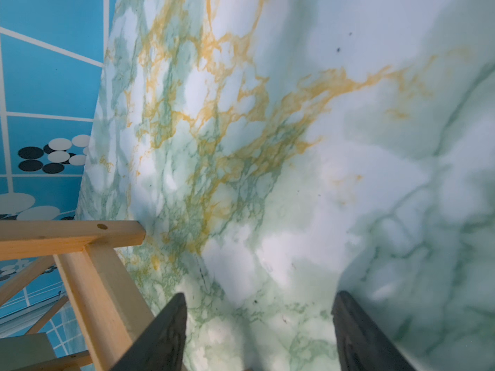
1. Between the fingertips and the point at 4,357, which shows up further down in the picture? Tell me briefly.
The point at 4,357 is further down in the picture.
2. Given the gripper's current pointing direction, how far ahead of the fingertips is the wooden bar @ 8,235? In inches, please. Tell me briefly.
1.9 inches from the fingertips.
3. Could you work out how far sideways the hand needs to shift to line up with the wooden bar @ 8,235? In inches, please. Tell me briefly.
Looks like 5.9 inches to the left.
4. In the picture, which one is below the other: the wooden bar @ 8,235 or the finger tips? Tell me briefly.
The finger tips appear below the wooden bar @ 8,235 in the picture.
